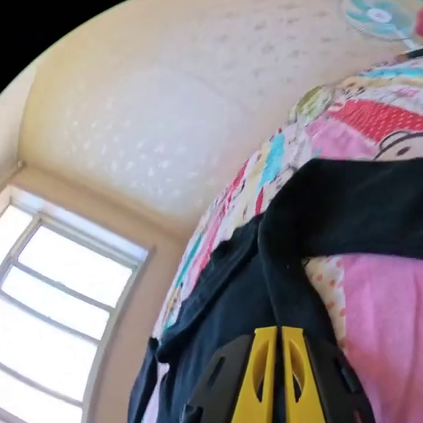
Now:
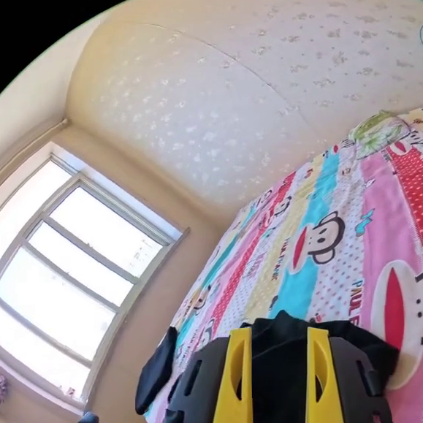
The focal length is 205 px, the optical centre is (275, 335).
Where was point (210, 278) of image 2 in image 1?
[182, 276]
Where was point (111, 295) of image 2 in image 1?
[90, 329]
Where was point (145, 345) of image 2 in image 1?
[132, 371]
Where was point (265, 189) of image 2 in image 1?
[221, 189]
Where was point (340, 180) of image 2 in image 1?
[287, 147]
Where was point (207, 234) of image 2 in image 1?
[172, 248]
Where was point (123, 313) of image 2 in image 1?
[104, 345]
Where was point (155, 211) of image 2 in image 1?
[118, 236]
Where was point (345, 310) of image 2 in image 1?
hidden
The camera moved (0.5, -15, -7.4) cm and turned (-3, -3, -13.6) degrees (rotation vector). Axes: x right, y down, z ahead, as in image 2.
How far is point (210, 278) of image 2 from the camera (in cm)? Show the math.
Same point in image 1: (182, 276)
Lens distortion: too large to triangulate
Estimated depth: about 111.8 cm
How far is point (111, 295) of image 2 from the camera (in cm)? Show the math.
Same point in image 1: (90, 329)
Lens distortion: too large to triangulate
Estimated depth: about 152.0 cm
